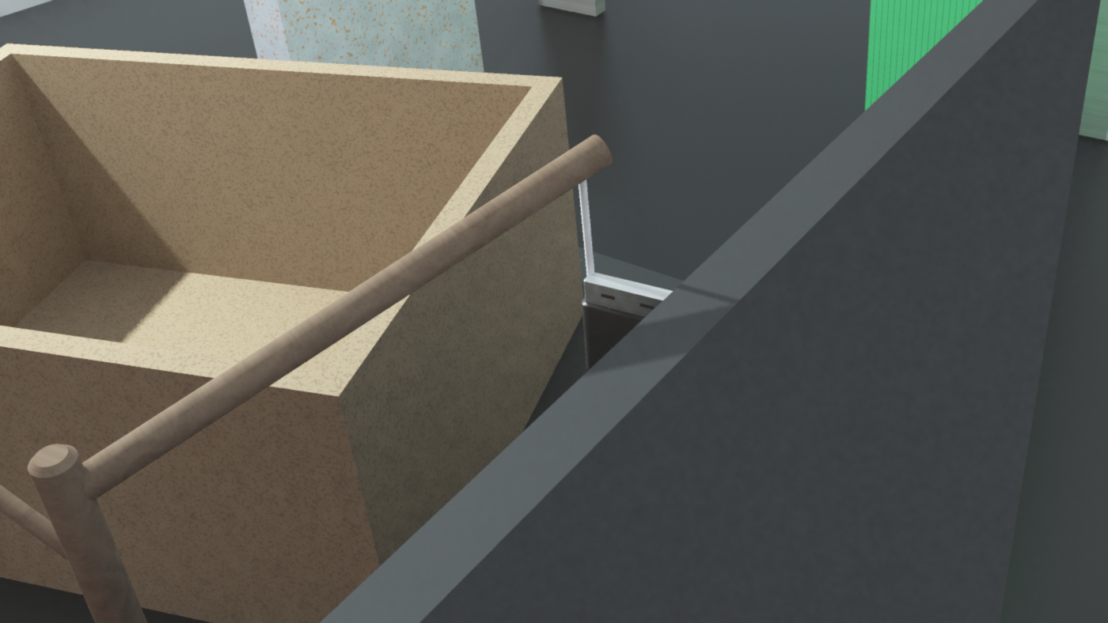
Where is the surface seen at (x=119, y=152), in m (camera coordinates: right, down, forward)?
(-0.299, -0.110, 0.891)

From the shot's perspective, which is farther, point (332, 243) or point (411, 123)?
point (332, 243)

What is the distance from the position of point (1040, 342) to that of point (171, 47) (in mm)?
2705

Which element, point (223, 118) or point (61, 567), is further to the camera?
point (223, 118)

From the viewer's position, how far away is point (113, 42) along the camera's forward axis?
123.63 inches

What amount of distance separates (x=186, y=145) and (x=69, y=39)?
256.1cm

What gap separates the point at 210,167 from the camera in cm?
87.2

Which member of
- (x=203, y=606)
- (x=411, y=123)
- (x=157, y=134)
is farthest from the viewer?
(x=157, y=134)

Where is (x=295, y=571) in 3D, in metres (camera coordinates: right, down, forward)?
(-0.123, 0.124, 0.618)

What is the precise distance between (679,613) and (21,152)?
25.77 inches

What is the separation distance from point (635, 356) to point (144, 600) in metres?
0.410

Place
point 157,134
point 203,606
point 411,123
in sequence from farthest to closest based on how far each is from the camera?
1. point 157,134
2. point 411,123
3. point 203,606

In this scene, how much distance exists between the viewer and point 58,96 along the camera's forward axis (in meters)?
0.879

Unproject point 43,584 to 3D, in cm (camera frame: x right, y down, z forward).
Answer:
(-27.6, 14.7, 69.9)

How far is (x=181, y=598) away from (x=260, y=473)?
0.124m

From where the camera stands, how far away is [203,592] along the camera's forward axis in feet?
2.144

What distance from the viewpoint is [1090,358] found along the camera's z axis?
72.76 inches

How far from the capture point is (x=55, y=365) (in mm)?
584

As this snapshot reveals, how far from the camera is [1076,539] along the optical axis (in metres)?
1.575

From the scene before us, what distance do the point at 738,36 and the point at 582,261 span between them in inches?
80.61

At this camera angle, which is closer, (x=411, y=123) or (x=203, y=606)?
(x=203, y=606)

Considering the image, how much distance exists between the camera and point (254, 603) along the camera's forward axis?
645 mm

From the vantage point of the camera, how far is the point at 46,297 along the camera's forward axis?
929 millimetres
